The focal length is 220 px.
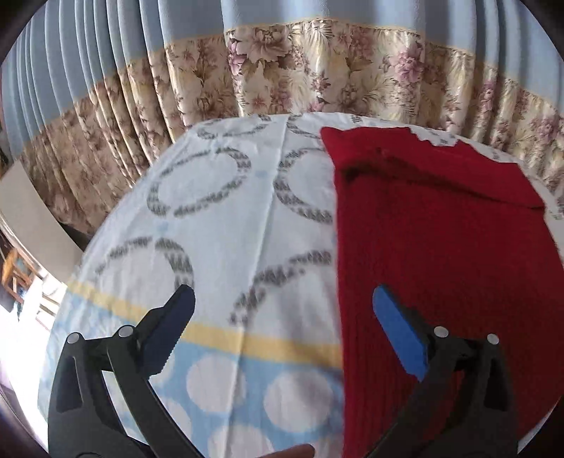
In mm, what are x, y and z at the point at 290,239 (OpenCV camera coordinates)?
(8, 14, 210)

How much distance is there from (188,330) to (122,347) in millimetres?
112

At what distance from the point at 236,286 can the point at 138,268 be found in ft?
0.393

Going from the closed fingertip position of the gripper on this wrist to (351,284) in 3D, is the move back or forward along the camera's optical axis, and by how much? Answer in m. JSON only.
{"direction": "forward", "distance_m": 0.030}

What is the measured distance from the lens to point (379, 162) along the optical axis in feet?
0.764

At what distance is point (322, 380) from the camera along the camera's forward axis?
0.397 feet

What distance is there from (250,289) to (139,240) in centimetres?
16.1

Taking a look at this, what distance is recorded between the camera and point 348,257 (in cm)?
17.7

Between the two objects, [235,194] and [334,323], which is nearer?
[334,323]

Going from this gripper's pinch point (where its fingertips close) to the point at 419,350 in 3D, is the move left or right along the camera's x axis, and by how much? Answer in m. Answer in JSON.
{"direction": "right", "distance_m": 0.049}

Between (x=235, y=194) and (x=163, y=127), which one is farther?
(x=163, y=127)

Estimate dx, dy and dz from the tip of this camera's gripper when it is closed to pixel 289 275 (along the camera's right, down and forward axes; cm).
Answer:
(0.6, 0.8, 5.3)

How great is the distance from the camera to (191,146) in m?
0.387

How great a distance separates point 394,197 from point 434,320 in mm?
142

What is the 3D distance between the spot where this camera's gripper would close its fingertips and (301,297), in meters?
0.047

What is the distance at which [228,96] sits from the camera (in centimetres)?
63.6

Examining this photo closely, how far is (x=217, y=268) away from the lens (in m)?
0.193

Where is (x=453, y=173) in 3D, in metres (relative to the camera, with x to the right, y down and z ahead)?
(0.238, -0.073, 0.227)

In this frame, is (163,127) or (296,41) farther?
(163,127)

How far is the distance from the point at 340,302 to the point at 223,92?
0.740 metres

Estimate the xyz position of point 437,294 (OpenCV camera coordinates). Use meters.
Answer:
(0.129, 0.058, 0.141)

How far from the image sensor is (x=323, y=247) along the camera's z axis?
0.660ft

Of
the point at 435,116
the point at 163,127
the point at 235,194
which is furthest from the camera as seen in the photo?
the point at 163,127

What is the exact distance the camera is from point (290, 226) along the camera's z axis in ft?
0.729

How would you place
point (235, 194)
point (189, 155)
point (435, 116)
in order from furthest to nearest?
point (435, 116) > point (189, 155) > point (235, 194)

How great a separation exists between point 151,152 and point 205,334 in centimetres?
80.6

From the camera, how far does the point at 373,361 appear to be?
0.117 m
